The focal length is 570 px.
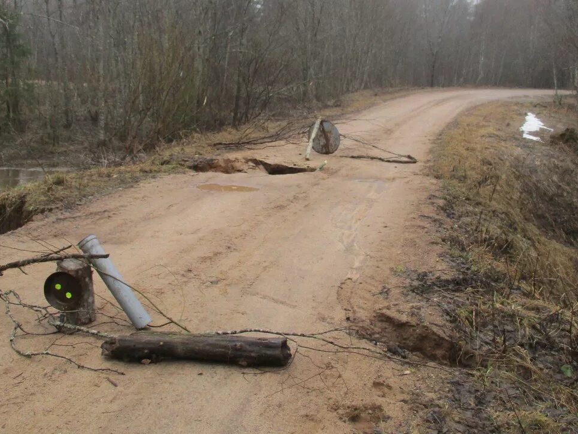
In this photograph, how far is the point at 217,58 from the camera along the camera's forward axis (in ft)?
56.1

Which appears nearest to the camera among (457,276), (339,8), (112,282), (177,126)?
(112,282)

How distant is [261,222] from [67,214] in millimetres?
2548

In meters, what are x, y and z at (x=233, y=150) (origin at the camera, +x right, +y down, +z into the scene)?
(-1.19, -1.41, 12.24)

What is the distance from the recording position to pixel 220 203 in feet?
27.1

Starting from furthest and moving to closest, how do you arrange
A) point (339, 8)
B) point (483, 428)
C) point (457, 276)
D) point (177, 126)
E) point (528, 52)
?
point (528, 52) → point (339, 8) → point (177, 126) → point (457, 276) → point (483, 428)

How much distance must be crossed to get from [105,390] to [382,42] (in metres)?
38.7

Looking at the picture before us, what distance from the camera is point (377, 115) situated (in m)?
20.5

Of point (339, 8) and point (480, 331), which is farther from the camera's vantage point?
point (339, 8)

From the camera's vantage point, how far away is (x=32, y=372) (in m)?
3.85

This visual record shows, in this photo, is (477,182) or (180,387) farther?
(477,182)

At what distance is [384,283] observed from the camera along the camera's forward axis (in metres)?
5.58

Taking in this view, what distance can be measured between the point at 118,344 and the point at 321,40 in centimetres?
2708

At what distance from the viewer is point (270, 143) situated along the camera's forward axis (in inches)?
520

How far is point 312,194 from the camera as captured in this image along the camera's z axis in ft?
29.5

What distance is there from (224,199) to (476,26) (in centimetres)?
4995

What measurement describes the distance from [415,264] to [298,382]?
2.54 metres

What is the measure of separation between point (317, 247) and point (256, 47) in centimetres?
1093

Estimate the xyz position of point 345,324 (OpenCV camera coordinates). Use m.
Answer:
(0.47, 0.90, 4.79)

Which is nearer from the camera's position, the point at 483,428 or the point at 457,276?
the point at 483,428

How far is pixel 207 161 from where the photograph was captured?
35.9 feet

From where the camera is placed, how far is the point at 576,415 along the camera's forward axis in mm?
3817

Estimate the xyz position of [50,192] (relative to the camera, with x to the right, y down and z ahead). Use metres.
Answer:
(-3.41, -0.35, 8.19)
